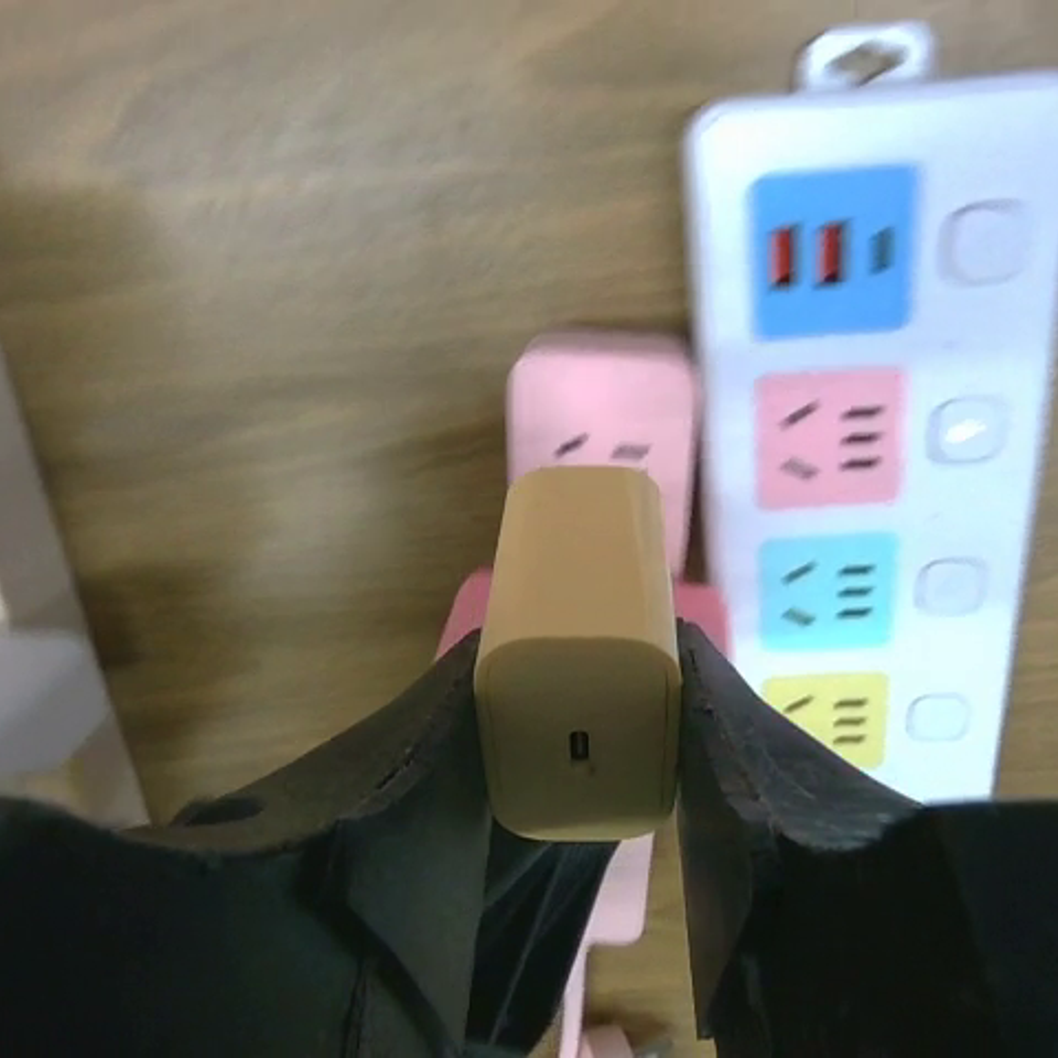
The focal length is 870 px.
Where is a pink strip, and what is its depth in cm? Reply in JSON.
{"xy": [602, 397], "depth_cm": 20.1}
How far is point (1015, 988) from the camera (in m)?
0.030
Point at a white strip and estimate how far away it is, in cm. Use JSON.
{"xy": [878, 441], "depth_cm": 20.0}
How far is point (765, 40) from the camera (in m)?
0.189
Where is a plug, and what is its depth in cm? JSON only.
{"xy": [580, 640], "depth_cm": 10.9}
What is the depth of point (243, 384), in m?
0.232
